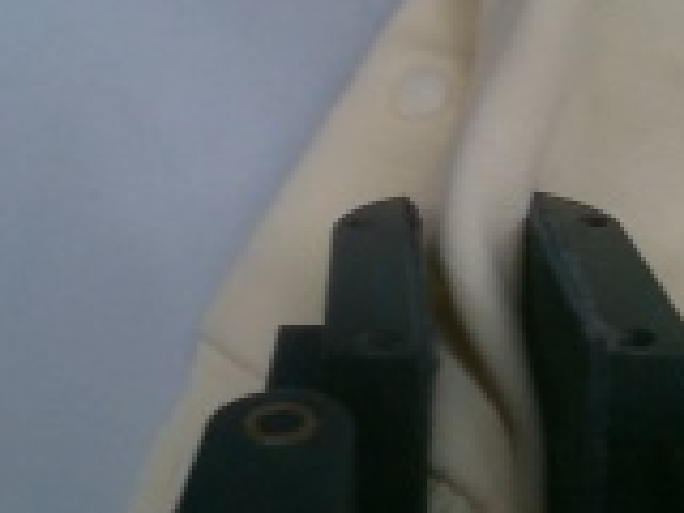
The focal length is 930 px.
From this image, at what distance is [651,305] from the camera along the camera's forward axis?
81 mm

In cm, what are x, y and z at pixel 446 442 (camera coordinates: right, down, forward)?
(1.1, 2.0, 9.8)

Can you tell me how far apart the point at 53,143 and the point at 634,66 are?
0.10m

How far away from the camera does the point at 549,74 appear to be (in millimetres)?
123

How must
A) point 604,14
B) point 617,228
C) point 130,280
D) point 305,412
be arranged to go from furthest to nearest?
point 130,280, point 604,14, point 617,228, point 305,412

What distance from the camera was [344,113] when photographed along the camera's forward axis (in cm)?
15.3

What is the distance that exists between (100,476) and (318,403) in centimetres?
8.2

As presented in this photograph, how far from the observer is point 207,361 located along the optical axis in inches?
5.68

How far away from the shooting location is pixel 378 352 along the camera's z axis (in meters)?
0.08

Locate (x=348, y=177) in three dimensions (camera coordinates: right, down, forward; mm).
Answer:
(1, -12, 145)

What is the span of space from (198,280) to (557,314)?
78mm

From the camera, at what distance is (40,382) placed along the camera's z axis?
150 mm

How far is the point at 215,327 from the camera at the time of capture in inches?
5.71

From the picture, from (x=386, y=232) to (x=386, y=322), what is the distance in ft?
0.07

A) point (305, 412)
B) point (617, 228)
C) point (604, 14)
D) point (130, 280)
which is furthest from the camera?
point (130, 280)

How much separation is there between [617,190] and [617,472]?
54mm

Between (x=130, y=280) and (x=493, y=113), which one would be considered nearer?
(x=493, y=113)

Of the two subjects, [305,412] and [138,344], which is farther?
[138,344]

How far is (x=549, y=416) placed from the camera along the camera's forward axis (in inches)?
3.52

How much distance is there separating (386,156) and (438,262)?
36 mm

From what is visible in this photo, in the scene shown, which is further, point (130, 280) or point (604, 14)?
point (130, 280)

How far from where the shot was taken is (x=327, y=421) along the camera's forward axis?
0.07 metres

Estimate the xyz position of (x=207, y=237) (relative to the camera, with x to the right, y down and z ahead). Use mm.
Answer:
(-22, -3, 154)
